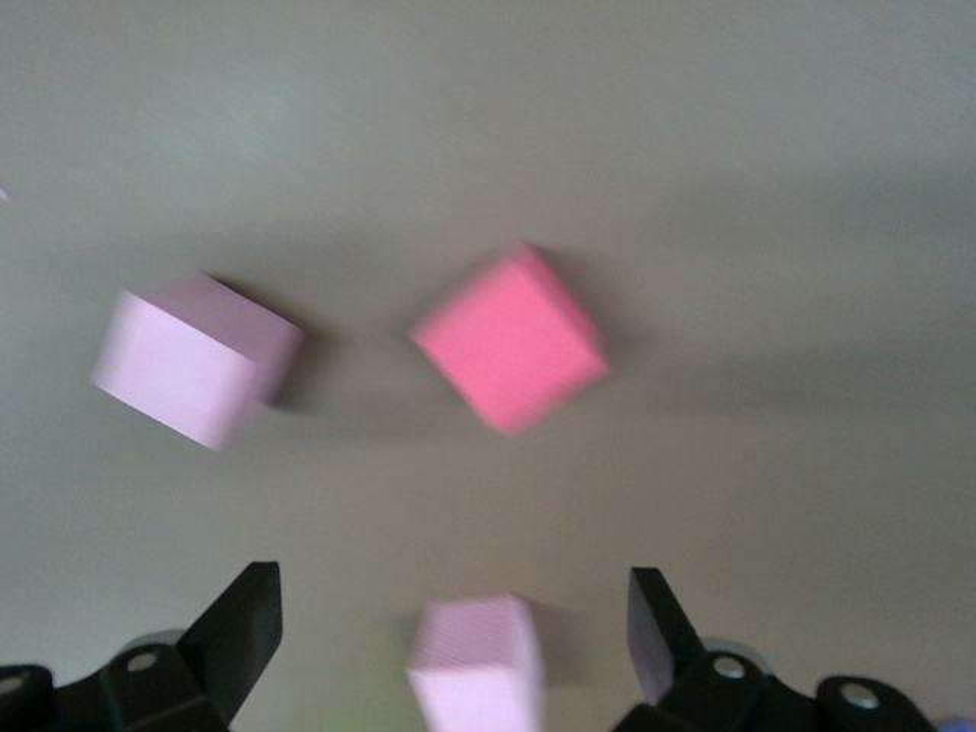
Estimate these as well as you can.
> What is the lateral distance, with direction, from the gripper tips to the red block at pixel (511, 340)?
0.7 inches right
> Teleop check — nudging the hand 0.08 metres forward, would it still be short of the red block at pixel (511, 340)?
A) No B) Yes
B) Yes
